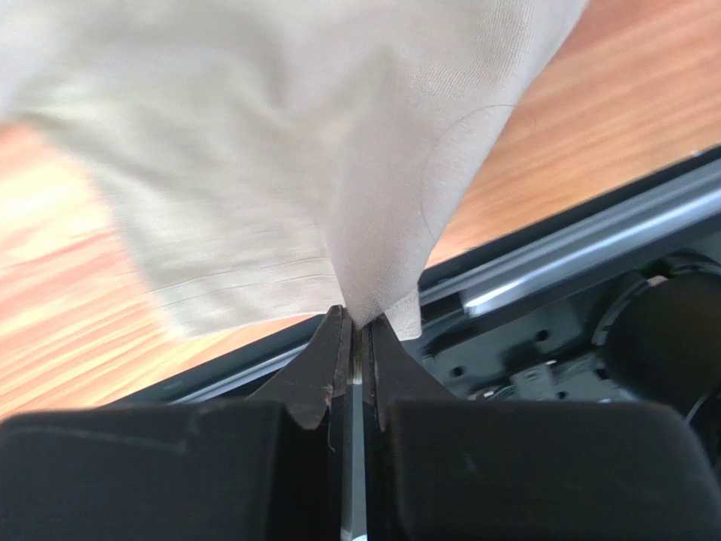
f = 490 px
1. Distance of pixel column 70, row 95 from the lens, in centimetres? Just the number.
15.4
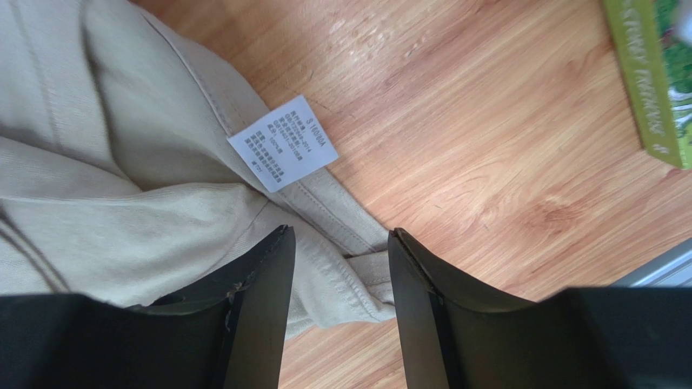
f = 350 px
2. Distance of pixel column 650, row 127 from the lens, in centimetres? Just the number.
18.5
